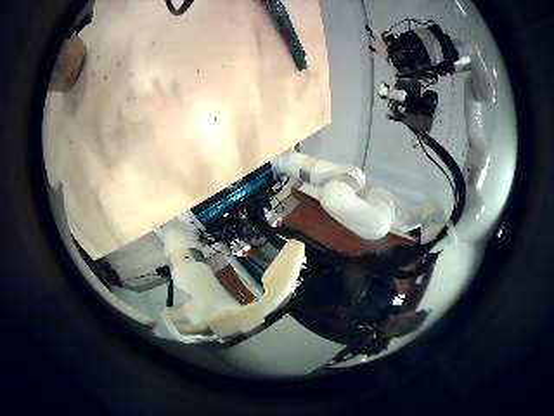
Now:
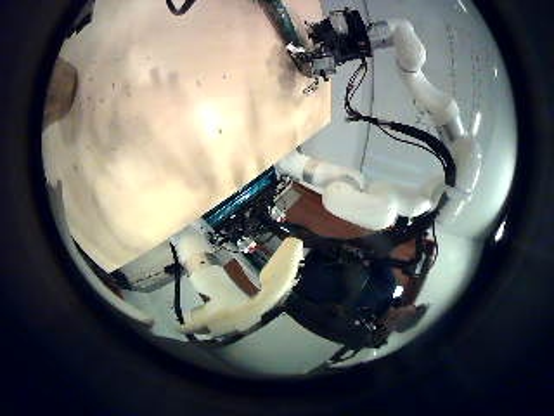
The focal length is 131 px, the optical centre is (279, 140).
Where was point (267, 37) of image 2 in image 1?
[266, 33]
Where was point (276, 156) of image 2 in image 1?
[272, 153]
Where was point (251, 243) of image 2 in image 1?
[245, 247]
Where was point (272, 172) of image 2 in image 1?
[269, 170]
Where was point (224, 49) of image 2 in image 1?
[224, 41]
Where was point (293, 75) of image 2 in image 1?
[292, 71]
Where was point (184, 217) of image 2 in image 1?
[172, 208]
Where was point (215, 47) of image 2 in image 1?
[216, 39]
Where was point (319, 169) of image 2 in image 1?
[317, 167]
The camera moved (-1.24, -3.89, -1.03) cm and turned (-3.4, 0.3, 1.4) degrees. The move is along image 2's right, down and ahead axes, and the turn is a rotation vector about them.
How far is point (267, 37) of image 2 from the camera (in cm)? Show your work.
Same point in image 1: (266, 33)
Lens distortion: too large to triangulate
Depth: about 30.7 cm
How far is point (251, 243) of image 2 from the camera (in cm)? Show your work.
Same point in image 1: (245, 247)
Lens distortion: too large to triangulate
Depth: about 53.0 cm
